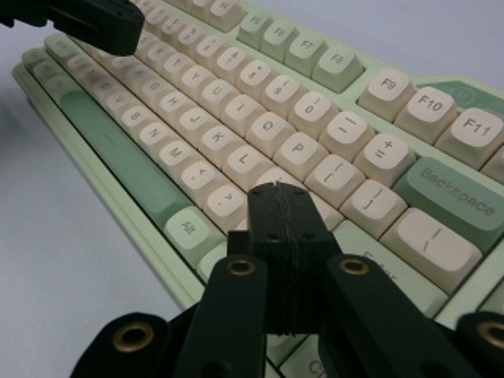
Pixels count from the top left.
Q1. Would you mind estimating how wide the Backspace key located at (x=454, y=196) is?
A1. 2 cm.

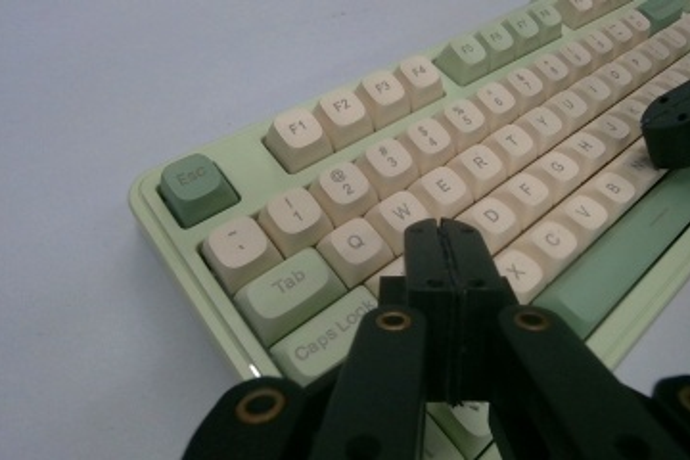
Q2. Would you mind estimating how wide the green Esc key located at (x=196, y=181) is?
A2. 2 cm.

